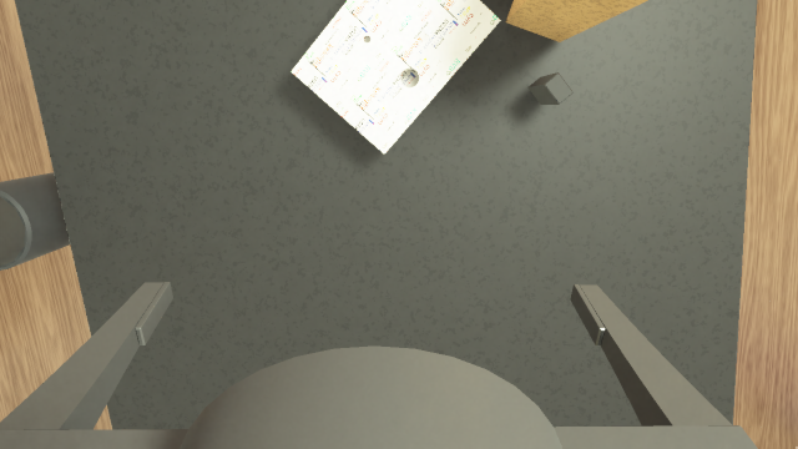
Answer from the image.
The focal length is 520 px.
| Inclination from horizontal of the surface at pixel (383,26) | 0° |
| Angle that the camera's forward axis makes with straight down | 13° |
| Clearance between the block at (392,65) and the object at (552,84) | 6.1cm |
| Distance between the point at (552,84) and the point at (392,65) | 13.6cm |
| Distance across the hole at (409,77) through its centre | 1.7cm |
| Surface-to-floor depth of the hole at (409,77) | 2.1cm |
